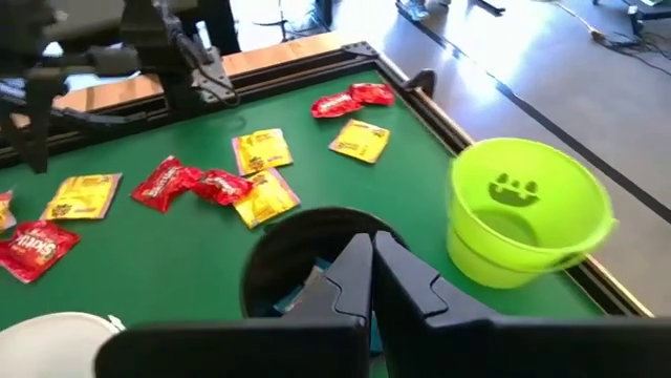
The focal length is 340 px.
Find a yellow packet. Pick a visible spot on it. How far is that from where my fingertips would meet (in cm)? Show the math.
Where the fingertips would meet: pixel (375, 247), depth ≈ 10.9 cm
Yellow packet: pixel (271, 198), depth ≈ 46.4 cm
Forward = object depth − fingertip depth = 46.4 − 10.9 = 35.5 cm
Right of the fingertips ≈ -10.7 cm
Down from the fingertips ≈ -0.5 cm
Distance = √(forward² + right² + down²) = √(35.5² + (-10.7)² + (-0.5)²) = 37.1 cm
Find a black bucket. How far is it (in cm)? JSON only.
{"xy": [308, 236], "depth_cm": 34.3}
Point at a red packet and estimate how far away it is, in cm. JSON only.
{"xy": [40, 243], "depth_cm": 41.7}
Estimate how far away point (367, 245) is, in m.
0.092
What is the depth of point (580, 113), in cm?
197.7
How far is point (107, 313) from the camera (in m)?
0.374
